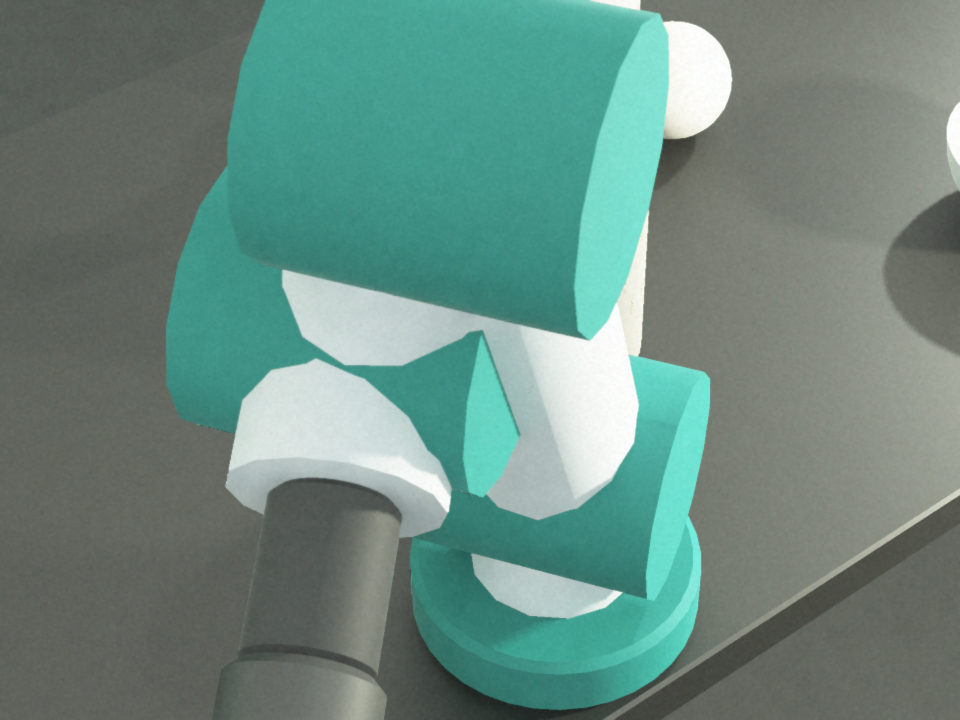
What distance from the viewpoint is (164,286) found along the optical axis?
1.19m

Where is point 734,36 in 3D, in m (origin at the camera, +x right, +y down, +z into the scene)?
(0.161, -0.204, 1.348)

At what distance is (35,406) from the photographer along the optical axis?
1.13 meters

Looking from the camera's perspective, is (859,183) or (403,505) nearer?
(403,505)

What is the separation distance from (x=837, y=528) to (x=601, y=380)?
0.29m

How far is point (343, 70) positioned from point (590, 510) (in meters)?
0.32

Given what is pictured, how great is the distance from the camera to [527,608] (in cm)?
97.9

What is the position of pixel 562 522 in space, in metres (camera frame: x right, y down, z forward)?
(0.035, 0.070, 0.914)

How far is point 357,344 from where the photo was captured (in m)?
0.73

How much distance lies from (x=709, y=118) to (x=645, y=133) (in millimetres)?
568

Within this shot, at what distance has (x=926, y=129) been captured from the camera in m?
1.28

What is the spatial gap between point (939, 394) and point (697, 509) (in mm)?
155

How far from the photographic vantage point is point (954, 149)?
1.19m

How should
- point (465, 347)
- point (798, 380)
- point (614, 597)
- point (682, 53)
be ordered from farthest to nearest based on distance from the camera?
point (682, 53) > point (798, 380) > point (614, 597) > point (465, 347)

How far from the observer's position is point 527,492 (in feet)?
2.90

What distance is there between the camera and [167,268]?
47.36 inches

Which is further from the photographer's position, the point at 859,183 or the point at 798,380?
the point at 859,183

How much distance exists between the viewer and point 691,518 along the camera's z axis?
106.8cm

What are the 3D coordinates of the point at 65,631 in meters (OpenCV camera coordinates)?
(-0.199, 0.130, 1.023)

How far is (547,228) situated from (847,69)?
73.4cm

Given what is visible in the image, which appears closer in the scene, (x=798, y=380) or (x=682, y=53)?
(x=798, y=380)

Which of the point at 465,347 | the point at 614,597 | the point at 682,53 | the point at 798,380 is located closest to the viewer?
the point at 465,347

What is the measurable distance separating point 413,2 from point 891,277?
0.59 m
